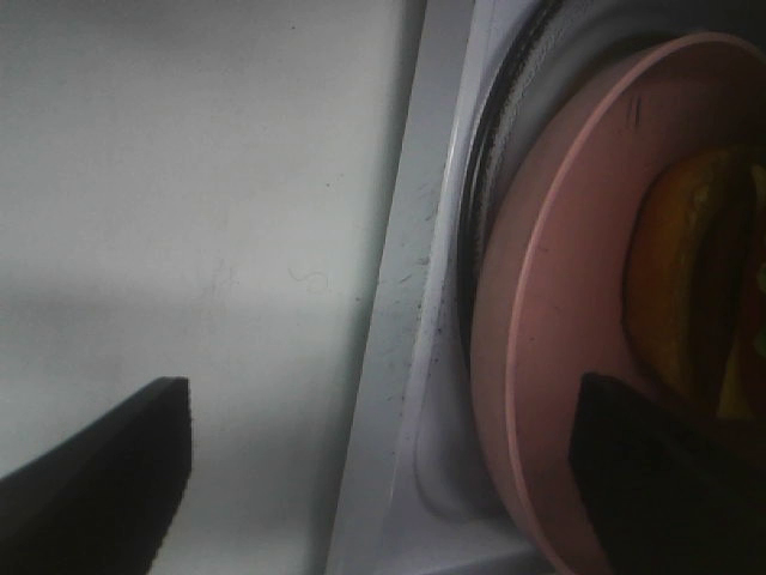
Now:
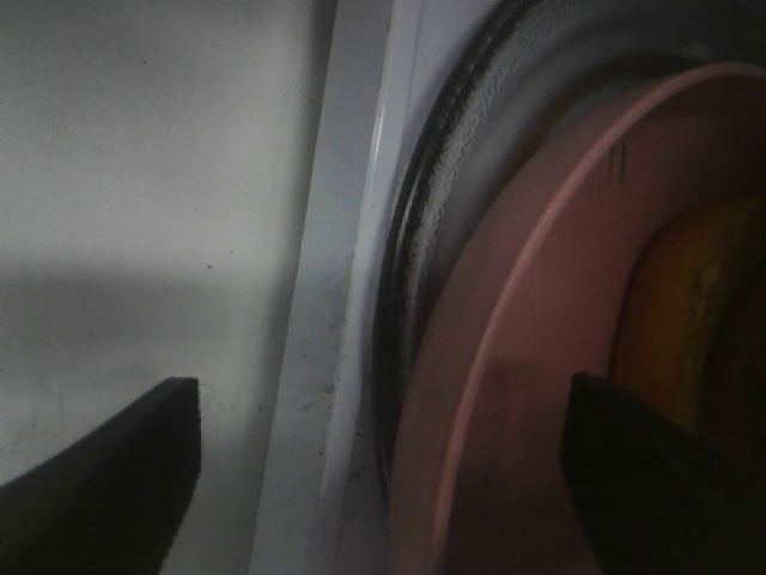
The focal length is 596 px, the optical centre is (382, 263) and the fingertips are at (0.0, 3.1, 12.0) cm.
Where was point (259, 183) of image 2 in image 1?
[362, 125]
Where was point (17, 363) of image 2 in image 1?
[206, 239]
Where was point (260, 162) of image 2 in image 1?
[364, 109]
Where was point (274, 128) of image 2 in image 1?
[375, 83]
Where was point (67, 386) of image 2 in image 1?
[235, 261]
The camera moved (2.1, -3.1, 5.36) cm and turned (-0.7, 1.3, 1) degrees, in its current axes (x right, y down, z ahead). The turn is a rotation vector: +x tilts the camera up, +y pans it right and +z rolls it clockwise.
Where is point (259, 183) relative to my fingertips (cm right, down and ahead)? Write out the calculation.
Same point in image 1: (362, 125)
Lens distortion: small
Corrected for the turn = (362, 125) rotated by (0.7, -1.3, -1) degrees = (346, 118)
Disparity in x = 346 - 259 = 87 px
Pixels from centre = 346 - 382 = -36 px
Depth = (focal length · move right - pixels from centre · move ahead) / disparity = (596 · 2.1 - (-36) · 5.36) / 87 = (1251.6 - (-192.96)) / 87 = 1444.56 / 87 = 16.6 cm
Right of the camera = (x - centre x) · depth / focal length = (259 - 382) · 16.6 / 596 = -3.4 cm
Down from the camera = (y - centre y) · depth / focal length = (183 - 263) · 16.6 / 596 = -2.2 cm
From the fingertips = (right, down, depth) - fingertips = (-3.4, -2.2, 16.6) - (0.0, 3.1, 12.0) = (-3.4, -5.3, 4.6) cm
Is that point where the fingertips would close? no
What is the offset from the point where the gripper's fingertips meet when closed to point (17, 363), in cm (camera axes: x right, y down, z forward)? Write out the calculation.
Same point in image 1: (206, 239)
Lens distortion: small
Corrected for the turn = (206, 239) rotated by (0.7, -1.3, -1) degrees = (191, 235)
Disparity in x = 191 - 17 = 174 px
Pixels from centre = 191 - 382 = -191 px
Depth = (focal length · move right - pixels from centre · move ahead) / disparity = (596 · 2.1 - (-191) · 5.36) / 174 = (1251.6 - (-1023.76)) / 174 = 2275.36 / 174 = 13.1 cm
Right of the camera = (x - centre x) · depth / focal length = (17 - 382) · 13.1 / 596 = -8.0 cm
Down from the camera = (y - centre y) · depth / focal length = (363 - 263) · 13.1 / 596 = 2.2 cm
From the fingertips = (right, down, depth) - fingertips = (-8.0, 2.2, 13.1) - (0.0, 3.1, 12.0) = (-8.0, -0.9, 1.1) cm
Is that point where the fingertips would close? no
